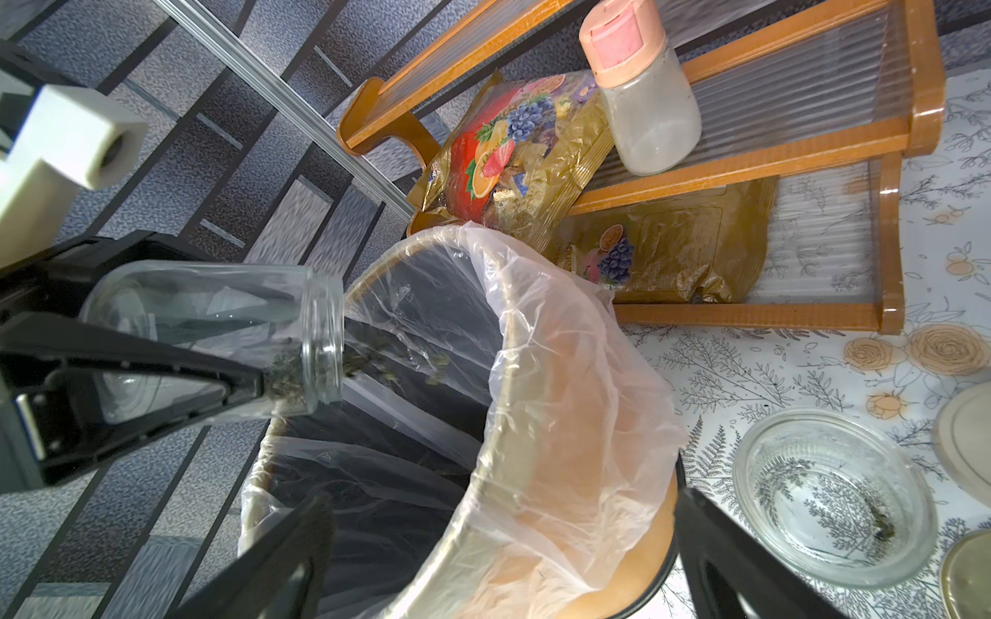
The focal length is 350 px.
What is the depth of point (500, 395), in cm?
13.8
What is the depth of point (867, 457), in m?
0.25
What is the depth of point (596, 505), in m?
0.15
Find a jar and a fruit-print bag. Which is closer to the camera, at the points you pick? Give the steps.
Jar: at (652, 108), depth ≈ 25.4 cm
Fruit-print bag: at (511, 170), depth ≈ 34.2 cm
Depths: 25.4 < 34.2
Closer to the camera: jar
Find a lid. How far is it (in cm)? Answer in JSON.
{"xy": [621, 35], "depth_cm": 22.0}
